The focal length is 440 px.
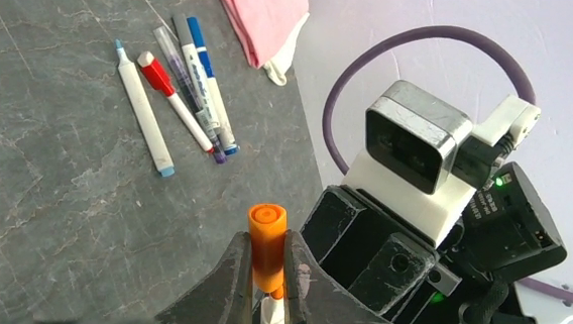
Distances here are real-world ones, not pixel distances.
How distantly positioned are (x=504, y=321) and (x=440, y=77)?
19.50 inches

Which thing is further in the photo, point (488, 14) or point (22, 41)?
point (488, 14)

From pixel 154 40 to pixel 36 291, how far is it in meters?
0.245

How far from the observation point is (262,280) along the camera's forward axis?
0.144m

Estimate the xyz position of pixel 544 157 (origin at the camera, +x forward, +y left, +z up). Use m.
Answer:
(0.676, -0.394, 0.005)

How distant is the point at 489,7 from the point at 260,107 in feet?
1.312

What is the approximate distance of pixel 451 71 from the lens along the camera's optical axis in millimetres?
715

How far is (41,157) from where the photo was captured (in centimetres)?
25.5

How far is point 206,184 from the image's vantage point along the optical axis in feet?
1.360

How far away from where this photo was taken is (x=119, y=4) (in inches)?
14.22

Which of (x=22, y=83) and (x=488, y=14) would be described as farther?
(x=488, y=14)

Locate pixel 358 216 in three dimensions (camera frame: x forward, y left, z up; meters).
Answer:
(0.211, -0.035, -0.027)

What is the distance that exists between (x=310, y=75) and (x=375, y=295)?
632 millimetres

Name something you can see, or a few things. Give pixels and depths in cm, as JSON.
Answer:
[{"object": "orange pen cap", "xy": [267, 237], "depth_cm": 13.3}]

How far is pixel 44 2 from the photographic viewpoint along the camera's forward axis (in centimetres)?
28.9

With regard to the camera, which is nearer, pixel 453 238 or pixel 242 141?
pixel 453 238

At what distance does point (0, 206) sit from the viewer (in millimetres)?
224

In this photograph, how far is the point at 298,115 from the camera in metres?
0.725
